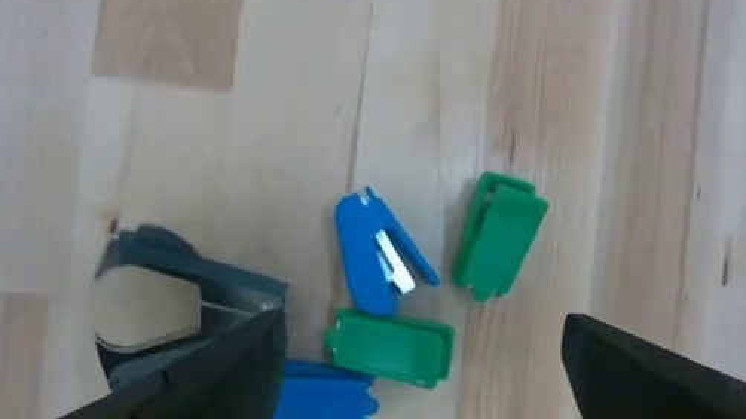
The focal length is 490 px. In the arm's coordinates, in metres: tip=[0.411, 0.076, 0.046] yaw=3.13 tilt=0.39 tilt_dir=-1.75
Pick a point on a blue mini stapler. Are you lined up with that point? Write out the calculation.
Blue mini stapler: pixel (372, 231)
Going straight down, the gripper lands at: (407, 311)
Offset right in the picture ≈ -0.011 m
Offset up in the picture ≈ 0.025 m
Picture right, in the arm's axes = (cos(yaw), sin(yaw)) = (cos(3.13), sin(3.13)) = (-1.000, 0.012)
Picture up, in the arm's axes = (-sin(yaw), cos(yaw)) = (-0.012, -1.000)
Move = offset right · picture right + offset up · picture up = -0.011 · (-1.000, 0.012) + 0.025 · (-0.012, -1.000) = (0.011, -0.025) m
New position = tip + move = (0.411, 0.076) + (0.011, -0.025) = (0.422, 0.051) m
Length of the move = √(0.011² + (-0.025)²) = 0.027 m
Lined up (within 0.02 m)? 0.027 ≥ 0.02, so no
